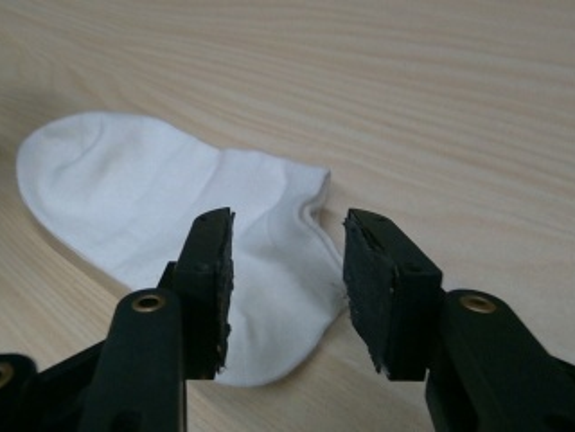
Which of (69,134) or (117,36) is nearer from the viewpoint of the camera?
(69,134)

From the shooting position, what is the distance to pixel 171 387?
2.01 inches

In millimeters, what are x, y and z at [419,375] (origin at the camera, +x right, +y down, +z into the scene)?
(23, 28, 71)

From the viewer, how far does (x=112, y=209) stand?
7.11 inches

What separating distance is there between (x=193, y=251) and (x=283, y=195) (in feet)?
0.291

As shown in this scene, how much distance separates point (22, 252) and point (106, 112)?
3.46 inches

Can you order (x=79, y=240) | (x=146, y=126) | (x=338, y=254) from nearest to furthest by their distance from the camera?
(x=338, y=254), (x=79, y=240), (x=146, y=126)

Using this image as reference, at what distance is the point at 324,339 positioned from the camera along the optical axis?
145 mm

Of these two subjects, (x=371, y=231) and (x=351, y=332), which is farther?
(x=351, y=332)

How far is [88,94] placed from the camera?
24.1cm

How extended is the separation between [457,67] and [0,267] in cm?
25.1

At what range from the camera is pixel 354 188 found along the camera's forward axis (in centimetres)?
17.8

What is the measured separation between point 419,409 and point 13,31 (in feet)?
1.258

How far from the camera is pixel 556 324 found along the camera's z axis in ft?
0.455

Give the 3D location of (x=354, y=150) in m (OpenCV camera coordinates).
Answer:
(0.032, -0.031, 0.189)

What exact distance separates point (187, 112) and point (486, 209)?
0.158 m

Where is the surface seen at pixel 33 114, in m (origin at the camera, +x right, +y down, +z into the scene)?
(-0.165, -0.066, 0.239)

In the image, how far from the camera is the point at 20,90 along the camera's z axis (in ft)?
0.837

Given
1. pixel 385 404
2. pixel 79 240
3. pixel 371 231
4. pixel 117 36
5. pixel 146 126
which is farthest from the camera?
pixel 117 36

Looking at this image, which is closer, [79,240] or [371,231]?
[371,231]

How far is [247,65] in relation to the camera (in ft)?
0.767

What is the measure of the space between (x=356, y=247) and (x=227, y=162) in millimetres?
112

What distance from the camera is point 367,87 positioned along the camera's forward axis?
0.210m
